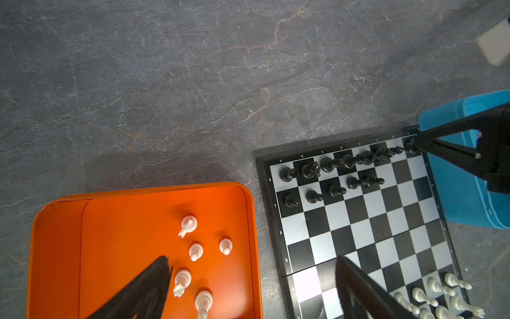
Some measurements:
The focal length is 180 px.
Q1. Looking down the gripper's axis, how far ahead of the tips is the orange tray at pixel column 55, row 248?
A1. 5.1 cm.

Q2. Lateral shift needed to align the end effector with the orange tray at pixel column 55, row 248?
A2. 17.7 cm to the left.

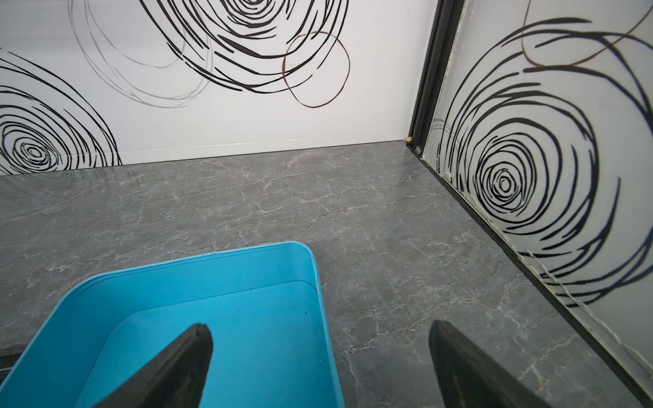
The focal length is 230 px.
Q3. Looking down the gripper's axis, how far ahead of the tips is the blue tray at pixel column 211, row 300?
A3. 9.4 cm.

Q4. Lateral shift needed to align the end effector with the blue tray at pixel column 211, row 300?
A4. 9.9 cm to the left.

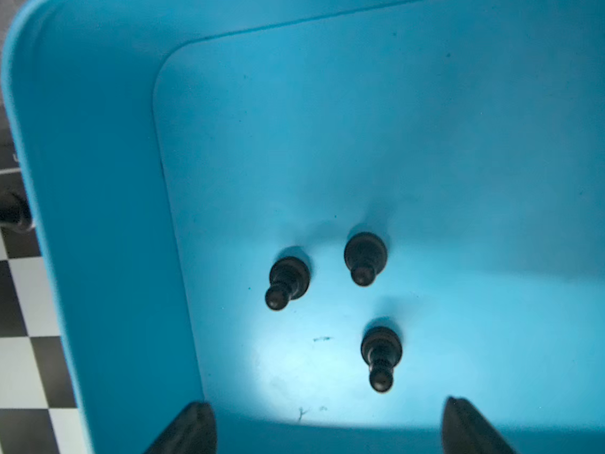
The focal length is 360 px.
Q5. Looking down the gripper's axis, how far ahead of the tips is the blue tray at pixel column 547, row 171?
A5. 4.9 cm.

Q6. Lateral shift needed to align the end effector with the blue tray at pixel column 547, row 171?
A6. 7.5 cm to the right.

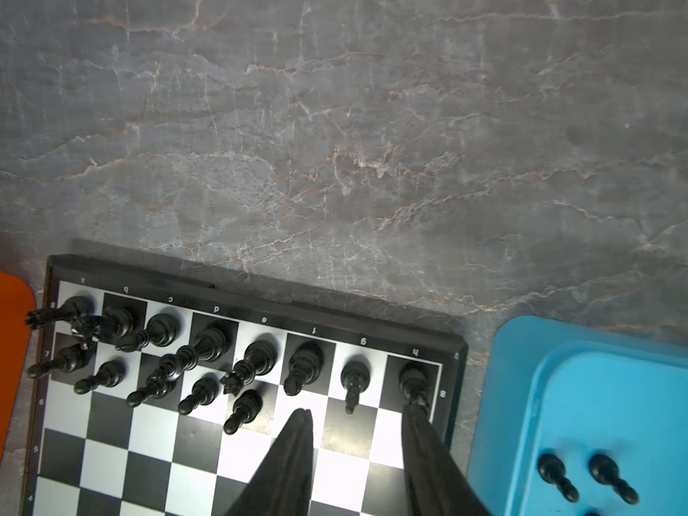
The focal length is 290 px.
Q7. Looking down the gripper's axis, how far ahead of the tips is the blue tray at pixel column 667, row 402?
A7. 5.4 cm.

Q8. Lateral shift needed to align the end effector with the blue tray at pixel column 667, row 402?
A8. 19.0 cm to the right.

